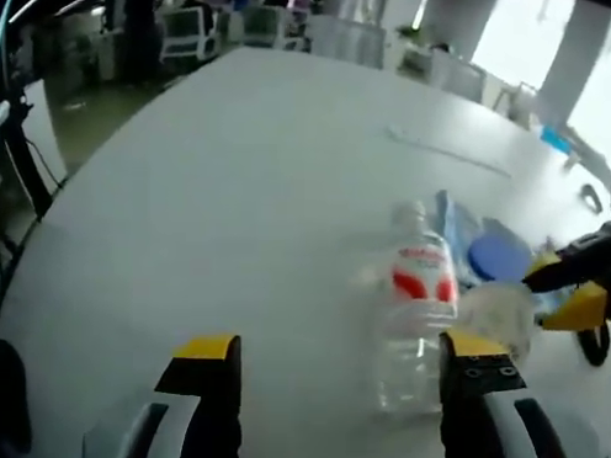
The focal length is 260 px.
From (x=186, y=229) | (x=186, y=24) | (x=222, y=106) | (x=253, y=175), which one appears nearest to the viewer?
(x=186, y=229)

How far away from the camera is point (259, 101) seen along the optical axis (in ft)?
1.365

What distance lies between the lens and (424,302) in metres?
0.139

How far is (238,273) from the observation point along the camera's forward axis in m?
0.198

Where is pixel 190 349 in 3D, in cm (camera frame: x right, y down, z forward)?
(-4.8, 4.8, 9.1)

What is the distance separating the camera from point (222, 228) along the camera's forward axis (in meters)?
0.225

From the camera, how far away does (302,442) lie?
122 millimetres

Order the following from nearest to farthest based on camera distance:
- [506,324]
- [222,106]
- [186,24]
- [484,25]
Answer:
1. [506,324]
2. [222,106]
3. [186,24]
4. [484,25]

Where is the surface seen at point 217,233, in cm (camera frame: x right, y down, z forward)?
(-7.7, 0.4, 22.0)

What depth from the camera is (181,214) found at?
0.749 ft

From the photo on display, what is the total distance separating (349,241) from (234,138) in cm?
20.8

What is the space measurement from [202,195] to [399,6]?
545.7 centimetres

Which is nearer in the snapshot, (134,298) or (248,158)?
(134,298)

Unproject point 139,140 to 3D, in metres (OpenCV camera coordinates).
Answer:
(-0.238, -0.122, 0.301)

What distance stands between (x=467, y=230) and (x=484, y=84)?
1616 millimetres

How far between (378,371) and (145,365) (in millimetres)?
163

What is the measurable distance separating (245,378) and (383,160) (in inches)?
12.16

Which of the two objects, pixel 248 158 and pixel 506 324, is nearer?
pixel 506 324

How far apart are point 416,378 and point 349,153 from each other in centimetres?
28.0

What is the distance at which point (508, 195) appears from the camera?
35.2 cm

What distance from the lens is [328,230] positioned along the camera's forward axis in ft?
0.788

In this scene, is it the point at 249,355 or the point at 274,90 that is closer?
the point at 249,355

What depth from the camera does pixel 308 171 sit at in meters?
0.296
